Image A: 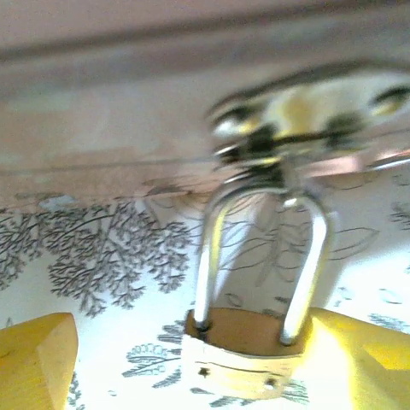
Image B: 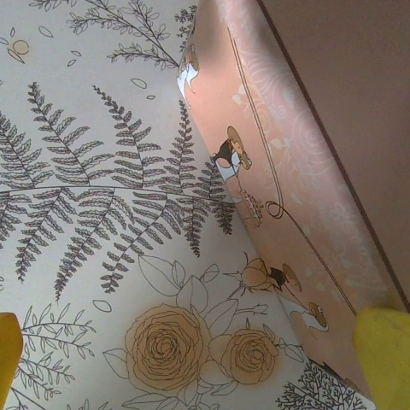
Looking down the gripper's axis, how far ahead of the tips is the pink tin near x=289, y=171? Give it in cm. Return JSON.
{"answer_cm": 3.2}
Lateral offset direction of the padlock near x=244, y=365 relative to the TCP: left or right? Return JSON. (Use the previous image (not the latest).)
{"answer": "right"}
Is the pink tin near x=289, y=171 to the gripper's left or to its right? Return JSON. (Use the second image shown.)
{"answer": "right"}
